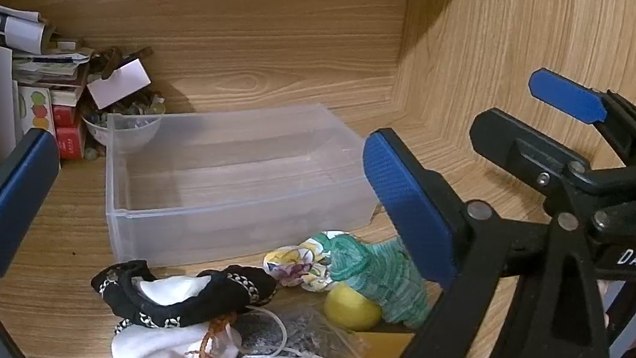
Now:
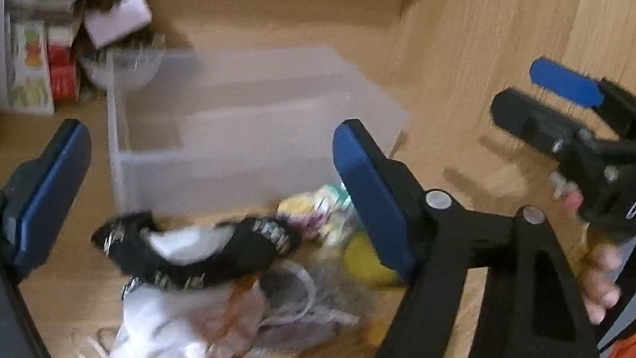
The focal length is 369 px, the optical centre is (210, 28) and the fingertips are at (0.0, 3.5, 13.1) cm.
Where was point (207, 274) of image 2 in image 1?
[184, 315]
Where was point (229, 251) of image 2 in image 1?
[204, 296]
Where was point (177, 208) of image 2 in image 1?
[173, 260]
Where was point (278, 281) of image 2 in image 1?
[256, 323]
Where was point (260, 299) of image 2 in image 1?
[235, 339]
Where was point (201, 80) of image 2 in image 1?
[200, 139]
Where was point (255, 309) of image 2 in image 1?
[229, 347]
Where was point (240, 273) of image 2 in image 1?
[215, 315]
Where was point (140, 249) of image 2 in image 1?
[129, 293]
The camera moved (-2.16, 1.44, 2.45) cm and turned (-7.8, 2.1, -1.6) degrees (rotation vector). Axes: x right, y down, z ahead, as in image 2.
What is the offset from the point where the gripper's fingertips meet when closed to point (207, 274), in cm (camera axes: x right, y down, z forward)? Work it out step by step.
Same point in image 1: (184, 315)
Lens distortion: too large to triangulate
Depth by eye ≈ 14.1 cm
Right of the camera ≈ -0.1 cm
Down from the camera ≈ 11.2 cm
Offset = (right, down, depth) − fingertips = (-0.1, 11.2, 14.1) − (0.0, 3.5, 13.1) = (-0.1, 7.7, 1.0) cm
Between the fingers? no
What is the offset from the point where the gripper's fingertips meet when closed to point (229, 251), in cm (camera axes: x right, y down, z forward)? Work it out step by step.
Same point in image 1: (204, 296)
Lens distortion: too large to triangulate
Depth by eye ≈ 15.0 cm
Right of the camera ≈ 0.9 cm
Down from the camera ≈ 10.5 cm
Offset = (right, down, depth) − fingertips = (0.9, 10.5, 15.0) − (0.0, 3.5, 13.1) = (0.9, 7.0, 1.9) cm
Between the fingers? no
